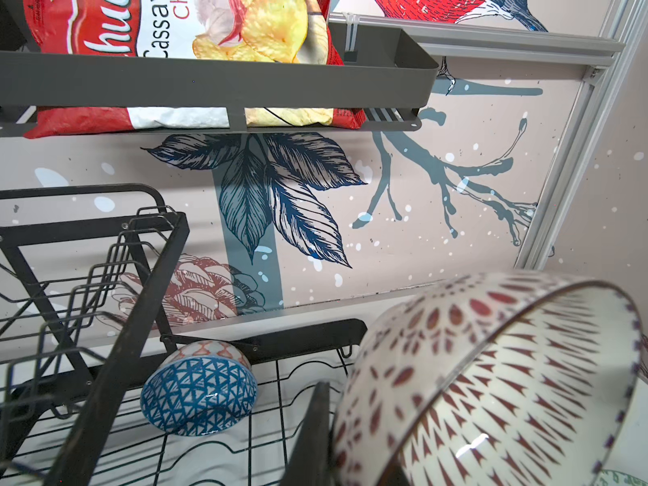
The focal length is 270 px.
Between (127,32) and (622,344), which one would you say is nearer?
(622,344)

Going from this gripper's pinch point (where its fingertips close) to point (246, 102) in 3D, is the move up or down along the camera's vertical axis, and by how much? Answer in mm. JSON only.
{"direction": "up", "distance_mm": 166}

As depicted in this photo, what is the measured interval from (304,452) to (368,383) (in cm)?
2.1

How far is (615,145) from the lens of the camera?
437 millimetres

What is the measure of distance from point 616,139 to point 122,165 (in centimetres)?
79.0

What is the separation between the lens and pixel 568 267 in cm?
54.3

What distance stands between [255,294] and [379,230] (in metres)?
0.265

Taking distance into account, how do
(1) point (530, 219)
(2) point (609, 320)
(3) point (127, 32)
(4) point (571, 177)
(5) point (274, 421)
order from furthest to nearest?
(1) point (530, 219) > (4) point (571, 177) > (5) point (274, 421) > (3) point (127, 32) > (2) point (609, 320)

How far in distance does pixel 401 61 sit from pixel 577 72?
14.63 inches

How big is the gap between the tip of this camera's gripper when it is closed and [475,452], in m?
0.072

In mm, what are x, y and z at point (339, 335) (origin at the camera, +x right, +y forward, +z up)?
(26, 409, -128)

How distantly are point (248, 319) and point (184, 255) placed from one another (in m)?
0.157

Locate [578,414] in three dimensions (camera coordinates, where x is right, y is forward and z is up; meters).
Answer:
(0.100, 0.102, -0.063)

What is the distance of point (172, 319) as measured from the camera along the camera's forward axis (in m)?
0.517

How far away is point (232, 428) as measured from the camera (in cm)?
32.7

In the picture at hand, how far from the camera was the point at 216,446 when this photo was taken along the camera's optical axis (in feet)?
1.024

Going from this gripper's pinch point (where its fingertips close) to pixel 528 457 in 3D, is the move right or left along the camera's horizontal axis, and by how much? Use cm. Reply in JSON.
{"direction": "right", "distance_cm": 7.9}

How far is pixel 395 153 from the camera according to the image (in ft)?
1.530

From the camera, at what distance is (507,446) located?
113mm

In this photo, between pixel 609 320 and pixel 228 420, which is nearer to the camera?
pixel 609 320

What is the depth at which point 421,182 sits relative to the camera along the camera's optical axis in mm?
499

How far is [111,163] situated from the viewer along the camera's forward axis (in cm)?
39.5

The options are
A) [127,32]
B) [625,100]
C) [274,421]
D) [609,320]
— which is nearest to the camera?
[609,320]

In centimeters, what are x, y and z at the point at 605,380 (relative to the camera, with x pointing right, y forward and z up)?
(10.3, 9.4, -4.7)

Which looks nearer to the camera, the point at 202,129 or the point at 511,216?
the point at 202,129

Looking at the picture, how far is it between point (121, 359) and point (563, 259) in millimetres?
737

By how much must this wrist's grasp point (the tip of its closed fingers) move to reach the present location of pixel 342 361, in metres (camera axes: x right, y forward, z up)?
(0.022, 0.302, -0.112)
